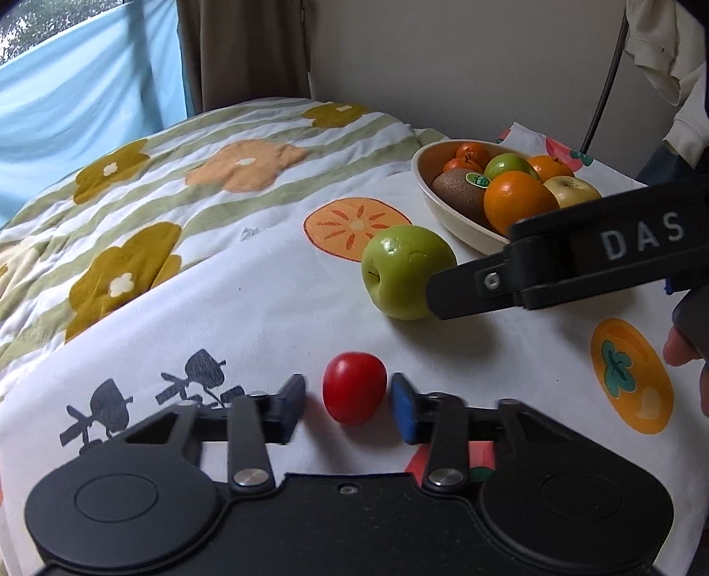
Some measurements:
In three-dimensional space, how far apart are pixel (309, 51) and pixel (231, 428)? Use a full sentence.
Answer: The actual distance between pixel (309, 51) and pixel (231, 428) is close to 1526 mm.
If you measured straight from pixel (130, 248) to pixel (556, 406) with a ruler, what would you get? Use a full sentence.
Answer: The direct distance between pixel (130, 248) and pixel (556, 406) works out to 653 mm.
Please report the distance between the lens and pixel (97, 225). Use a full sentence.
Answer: The camera is separated from pixel (97, 225) by 572 mm.
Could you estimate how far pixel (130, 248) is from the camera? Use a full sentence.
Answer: From the lens, pixel (130, 248) is about 508 mm away.
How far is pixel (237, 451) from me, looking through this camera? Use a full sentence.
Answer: The photo places pixel (237, 451) at a depth of 71 mm.
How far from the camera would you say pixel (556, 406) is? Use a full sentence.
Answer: The scene depth at pixel (556, 406) is 159 mm.
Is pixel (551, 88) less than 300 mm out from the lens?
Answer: no
